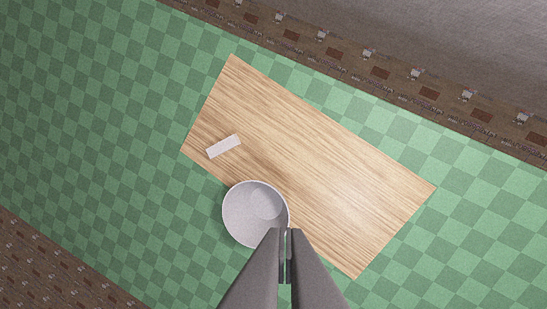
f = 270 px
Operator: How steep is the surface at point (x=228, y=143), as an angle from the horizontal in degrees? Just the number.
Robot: 1
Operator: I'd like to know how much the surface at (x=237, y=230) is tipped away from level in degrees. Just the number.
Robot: 71
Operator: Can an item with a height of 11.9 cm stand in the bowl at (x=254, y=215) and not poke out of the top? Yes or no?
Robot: no
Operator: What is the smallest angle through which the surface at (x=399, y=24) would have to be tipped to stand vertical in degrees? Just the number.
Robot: 0
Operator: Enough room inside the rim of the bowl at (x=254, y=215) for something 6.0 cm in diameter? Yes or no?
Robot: yes
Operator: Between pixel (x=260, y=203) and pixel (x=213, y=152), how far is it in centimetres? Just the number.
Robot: 14.1
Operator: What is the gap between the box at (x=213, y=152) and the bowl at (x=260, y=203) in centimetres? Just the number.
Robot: 8.0
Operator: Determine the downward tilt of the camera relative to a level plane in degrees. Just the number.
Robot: 72
